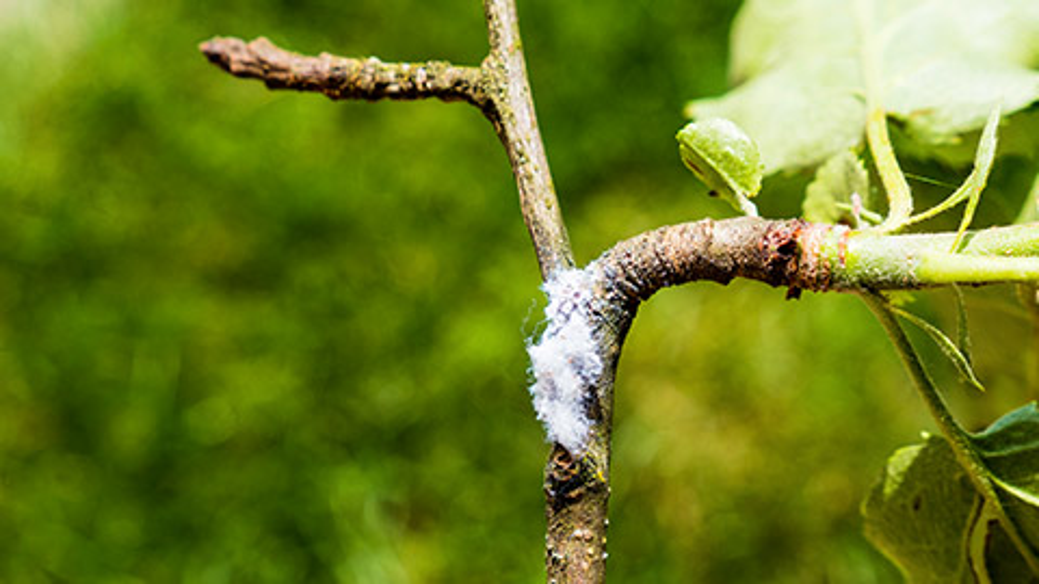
The white fluffy growth at <566, 360> and the point at <1033, 42>: which one is nearer to the camera? the white fluffy growth at <566, 360>
The green foliage at <724, 161> and the point at <849, 42>: which one is nearer to the camera? the green foliage at <724, 161>
The point at <1024, 96> and the cut branch stub at <345, 74>: which one is nearer to the camera? the cut branch stub at <345, 74>
Tell me the distance from the viewpoint to the point at <483, 89>. (in m) 0.217 m
What's the length of the vector from the cut branch stub at <345, 74> to the white fluffy growth at <566, 360> (m)? 0.050 m
Q: distance between the green foliage at <724, 161> and the point at <483, 89> (m)? 0.034 m
Distance between the point at <1033, 42> and the point at <849, 42> please
(in m) 0.032 m
